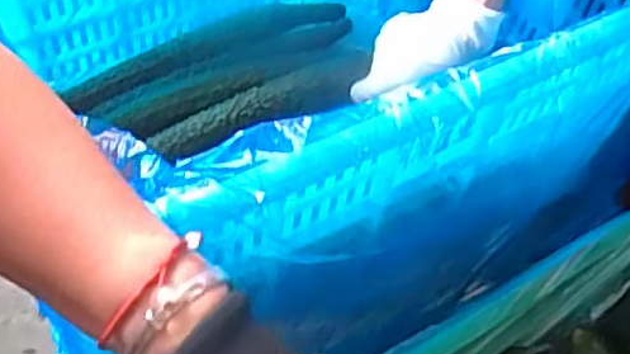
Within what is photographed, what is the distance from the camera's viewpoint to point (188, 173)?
1.383 feet

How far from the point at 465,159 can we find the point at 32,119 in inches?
13.76

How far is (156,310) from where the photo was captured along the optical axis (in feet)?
0.873

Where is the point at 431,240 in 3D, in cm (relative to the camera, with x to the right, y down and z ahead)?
(9.0, 4.7, 61.0)

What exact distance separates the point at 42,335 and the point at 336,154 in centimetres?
97.3

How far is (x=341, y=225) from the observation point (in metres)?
0.539

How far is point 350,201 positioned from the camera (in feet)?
1.702

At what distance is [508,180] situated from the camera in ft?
2.039

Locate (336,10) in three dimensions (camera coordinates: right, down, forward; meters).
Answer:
(0.022, -0.178, 0.815)

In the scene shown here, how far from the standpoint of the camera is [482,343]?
609 millimetres

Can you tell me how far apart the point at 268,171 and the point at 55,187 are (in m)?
0.157

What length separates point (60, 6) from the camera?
677mm

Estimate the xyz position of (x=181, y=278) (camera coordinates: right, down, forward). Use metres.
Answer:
(-0.046, 0.034, 0.270)

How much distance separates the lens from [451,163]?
554mm

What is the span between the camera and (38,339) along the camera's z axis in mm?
1251

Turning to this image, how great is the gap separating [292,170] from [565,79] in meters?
0.220
